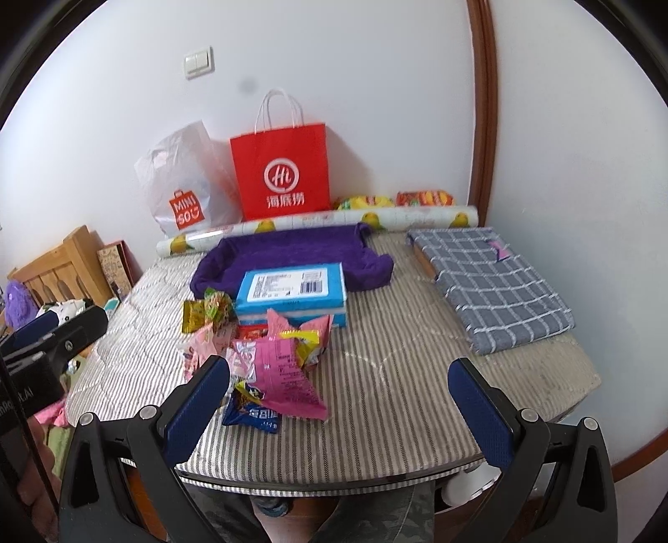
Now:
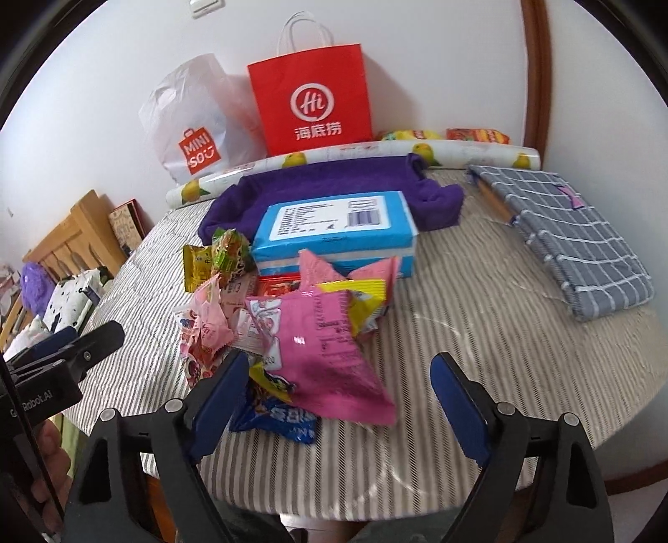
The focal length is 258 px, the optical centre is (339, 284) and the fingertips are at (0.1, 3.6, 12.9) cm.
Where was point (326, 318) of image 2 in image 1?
[282, 353]
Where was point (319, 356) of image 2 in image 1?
[278, 375]
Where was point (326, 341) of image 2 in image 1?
[282, 366]
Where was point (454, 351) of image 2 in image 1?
[370, 377]
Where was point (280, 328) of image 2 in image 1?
[255, 359]
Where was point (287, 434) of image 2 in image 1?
[259, 426]
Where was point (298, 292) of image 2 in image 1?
[266, 337]
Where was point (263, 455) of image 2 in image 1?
[244, 441]
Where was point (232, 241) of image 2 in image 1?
[222, 300]
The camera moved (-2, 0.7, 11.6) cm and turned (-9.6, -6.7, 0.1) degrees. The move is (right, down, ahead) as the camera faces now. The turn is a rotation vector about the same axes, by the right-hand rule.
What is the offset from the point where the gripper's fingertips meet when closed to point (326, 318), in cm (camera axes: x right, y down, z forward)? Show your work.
In image 1: (282, 353)
Lens distortion: too large to triangulate
Depth ≈ 15.2 cm
Right of the camera = (x - centre x) × depth / focal length = (326 - 339) × 15.2 / 258 = -0.8 cm
Down from the camera = (y - centre y) × depth / focal length = (318 - 284) × 15.2 / 258 = 2.0 cm
From the fingertips = (right, down, depth) - fingertips = (-0.8, 2.0, 15.2) - (0.1, 3.6, 12.9) = (-0.9, -1.6, 2.3) cm
Between the fingers? no
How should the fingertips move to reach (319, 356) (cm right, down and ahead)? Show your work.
In image 1: (278, 375)
Lens distortion: too large to triangulate
Depth ≈ 14.5 cm
Right of the camera = (x - centre x) × depth / focal length = (319 - 339) × 14.5 / 258 = -1.1 cm
Down from the camera = (y - centre y) × depth / focal length = (356 - 284) × 14.5 / 258 = 4.0 cm
From the fingertips = (right, down, depth) - fingertips = (-1.1, 4.0, 14.5) - (0.1, 3.6, 12.9) = (-1.2, 0.4, 1.6) cm
Between the fingers? maybe
